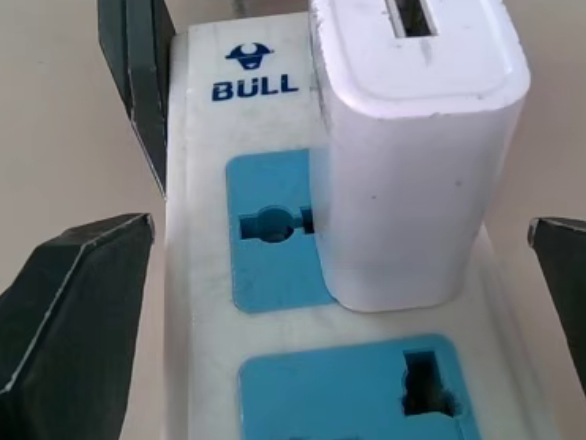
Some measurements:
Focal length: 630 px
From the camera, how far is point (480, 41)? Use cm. about 8.0 centimeters
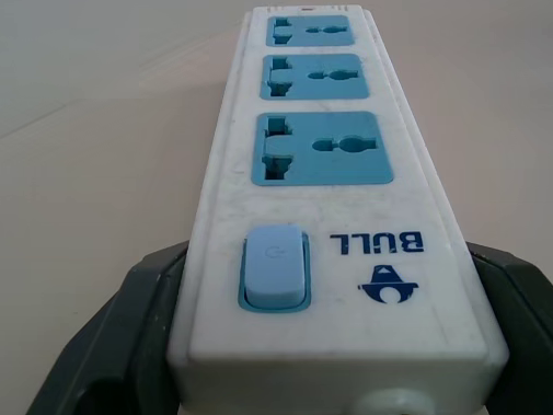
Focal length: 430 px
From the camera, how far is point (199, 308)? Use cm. about 7.2 centimeters
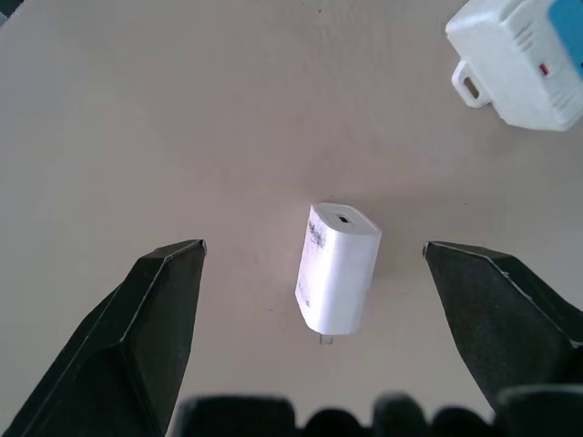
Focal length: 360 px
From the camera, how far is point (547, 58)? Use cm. about 12.8 centimeters
